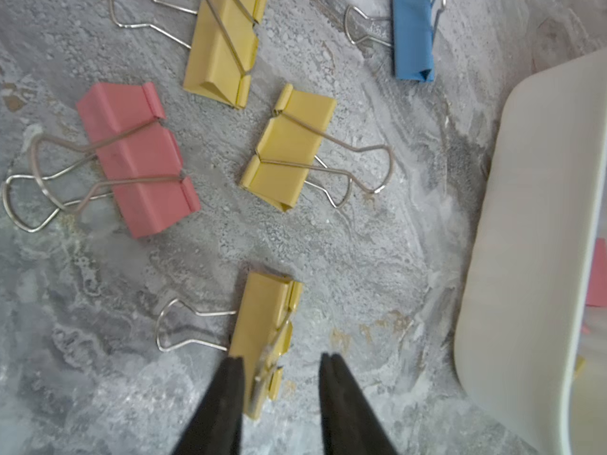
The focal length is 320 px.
- In an image editor, if I drag the binder clips @ [137, 161] horizontally until it overlaps the gripper, which direction, left or right, do I drag?
(A) right
(B) left
- (A)
- Suppose a fan blew on the storage box @ [534, 216] from the side that faces away from the centre of the picture. Which way would it get pushed, right or left?
(A) right
(B) left
- (B)
- Say the binder clips @ [137, 161] is blown rightward. Does it drift toward the edge or the middle of the image?
(A) the middle
(B) the edge
- (A)
